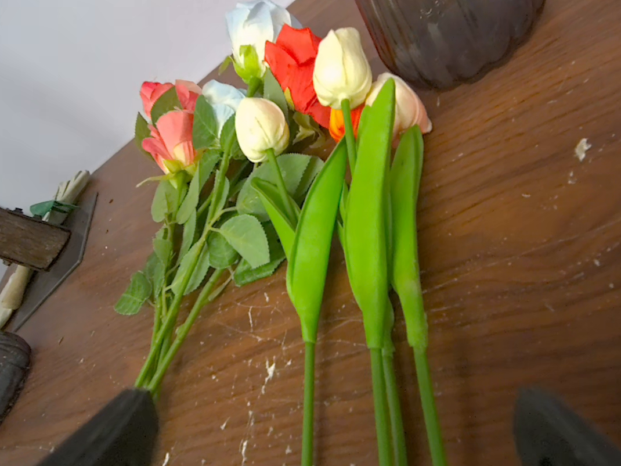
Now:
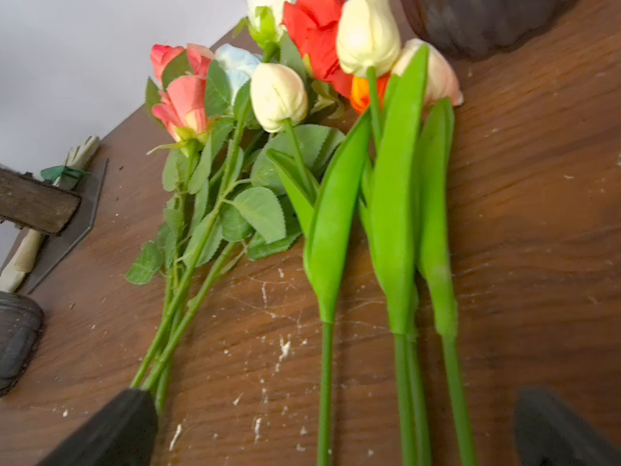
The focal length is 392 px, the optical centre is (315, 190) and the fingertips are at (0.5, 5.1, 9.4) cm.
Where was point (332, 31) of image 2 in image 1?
[310, 67]
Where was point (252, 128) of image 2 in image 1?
[238, 158]
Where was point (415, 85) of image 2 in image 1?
[383, 116]
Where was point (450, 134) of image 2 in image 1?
[419, 159]
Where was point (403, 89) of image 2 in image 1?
[373, 119]
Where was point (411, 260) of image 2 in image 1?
[385, 277]
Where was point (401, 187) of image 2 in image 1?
[373, 209]
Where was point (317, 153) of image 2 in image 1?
[298, 180]
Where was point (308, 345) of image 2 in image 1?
[292, 366]
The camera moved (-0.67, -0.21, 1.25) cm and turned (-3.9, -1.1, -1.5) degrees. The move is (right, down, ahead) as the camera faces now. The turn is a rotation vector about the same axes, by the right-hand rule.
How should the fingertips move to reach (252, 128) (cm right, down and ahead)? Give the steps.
In image 1: (238, 158)
Lens distortion: small
Corrected for the turn = (238, 158) rotated by (3.9, 1.1, 1.5) degrees = (246, 129)
Disparity in x = 246 − 252 = -6 px, too small to triangulate
Depth ≈ 32.9 cm
Right of the camera ≈ -5.3 cm
Down from the camera ≈ -4.9 cm
Offset = (right, down, depth) − fingertips = (-5.3, -4.9, 32.9) − (0.5, 5.1, 9.4) = (-5.8, -10.0, 23.5) cm
Would closing now pinch that exact spot? no
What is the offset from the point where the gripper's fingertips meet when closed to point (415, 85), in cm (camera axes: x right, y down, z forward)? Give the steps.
In image 1: (383, 116)
Lens distortion: small
Corrected for the turn = (383, 116) rotated by (3.9, 1.1, 1.5) degrees = (394, 90)
Disparity in x = 394 − 415 = -21 px
Pixels from centre = 394 − 315 = 79 px
Depth = (focal length × move right − pixels from centre × move ahead) ÷ disparity = (392 × (-0.67) − 79 × 1.25) ÷ (-21) = (-262.64 − 98.75) ÷ (-21) = -361.39 ÷ (-21) = 17.2 cm
Right of the camera ≈ 4.4 cm
Down from the camera ≈ -4.3 cm
Offset = (right, down, depth) − fingertips = (4.4, -4.3, 17.2) − (0.5, 5.1, 9.4) = (3.9, -9.4, 7.8) cm
Would closing now pinch that exact spot? no
